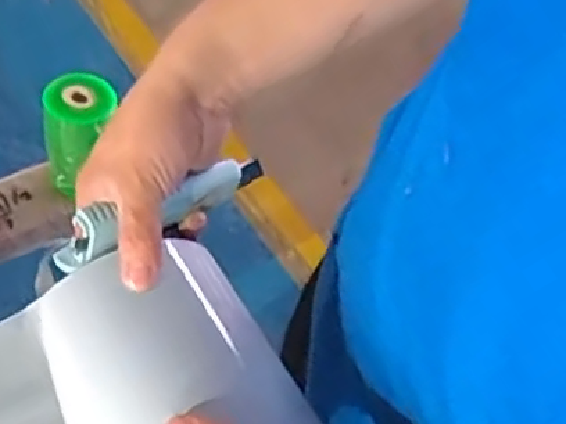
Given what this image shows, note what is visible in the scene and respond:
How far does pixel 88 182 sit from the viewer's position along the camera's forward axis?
1.670 feet

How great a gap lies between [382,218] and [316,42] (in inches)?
4.32

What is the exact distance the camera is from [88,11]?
2.34 meters

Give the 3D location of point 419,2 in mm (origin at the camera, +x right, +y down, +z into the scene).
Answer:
(74, -118, 493)

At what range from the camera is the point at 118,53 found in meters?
2.35

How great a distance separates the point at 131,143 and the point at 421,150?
0.546 ft

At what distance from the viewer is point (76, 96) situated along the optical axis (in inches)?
24.38

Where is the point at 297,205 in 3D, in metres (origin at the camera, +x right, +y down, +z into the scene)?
(0.025, -0.014, 1.801)

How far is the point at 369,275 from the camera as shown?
1.534 feet

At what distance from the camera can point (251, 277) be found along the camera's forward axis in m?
1.75

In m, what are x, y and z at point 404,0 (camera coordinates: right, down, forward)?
(0.066, -0.119, 0.491)

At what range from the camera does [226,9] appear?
494mm

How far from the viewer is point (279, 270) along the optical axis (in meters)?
1.77

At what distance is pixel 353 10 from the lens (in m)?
0.49

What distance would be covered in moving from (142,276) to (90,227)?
1.69 inches
